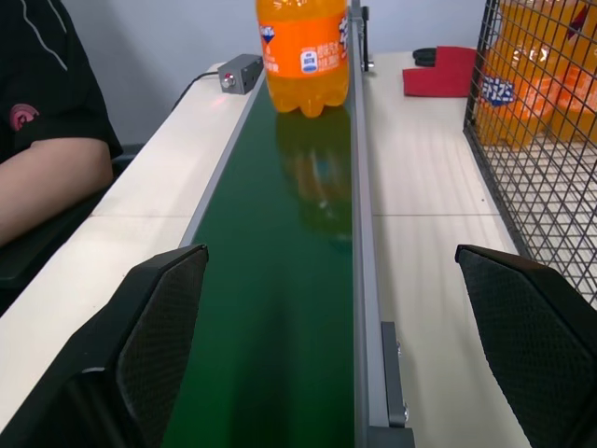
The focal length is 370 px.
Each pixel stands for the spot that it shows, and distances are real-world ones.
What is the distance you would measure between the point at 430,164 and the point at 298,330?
25.5 centimetres

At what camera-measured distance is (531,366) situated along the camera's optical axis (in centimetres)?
7.0

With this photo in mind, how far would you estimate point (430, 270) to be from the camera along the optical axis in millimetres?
247

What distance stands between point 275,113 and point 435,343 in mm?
204

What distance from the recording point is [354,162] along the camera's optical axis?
0.23 metres

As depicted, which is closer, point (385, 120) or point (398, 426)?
point (398, 426)

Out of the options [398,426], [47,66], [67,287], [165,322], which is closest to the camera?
[165,322]

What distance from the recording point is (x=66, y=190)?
1.509 feet

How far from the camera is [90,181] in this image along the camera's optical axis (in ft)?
1.60

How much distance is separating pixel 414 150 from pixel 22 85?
486 millimetres

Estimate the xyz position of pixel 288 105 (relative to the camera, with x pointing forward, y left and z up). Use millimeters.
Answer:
(289, 8, 94)

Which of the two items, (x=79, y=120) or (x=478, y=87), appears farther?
(x=79, y=120)

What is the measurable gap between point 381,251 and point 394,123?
20.0cm

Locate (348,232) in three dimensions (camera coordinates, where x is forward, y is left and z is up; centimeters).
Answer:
(18.0, -2.4, -0.4)

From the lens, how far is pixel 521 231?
0.27m

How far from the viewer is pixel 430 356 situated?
19.9 centimetres

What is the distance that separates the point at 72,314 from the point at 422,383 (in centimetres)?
23.3

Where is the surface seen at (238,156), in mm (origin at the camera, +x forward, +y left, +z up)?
(251, 41, 47)

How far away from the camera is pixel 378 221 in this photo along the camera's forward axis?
0.955 feet

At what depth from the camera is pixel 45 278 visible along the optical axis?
0.947ft

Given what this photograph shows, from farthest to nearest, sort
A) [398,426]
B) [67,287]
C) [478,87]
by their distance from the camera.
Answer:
[478,87] → [67,287] → [398,426]

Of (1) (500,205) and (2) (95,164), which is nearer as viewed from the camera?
(1) (500,205)

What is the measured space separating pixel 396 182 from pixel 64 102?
44.6 centimetres
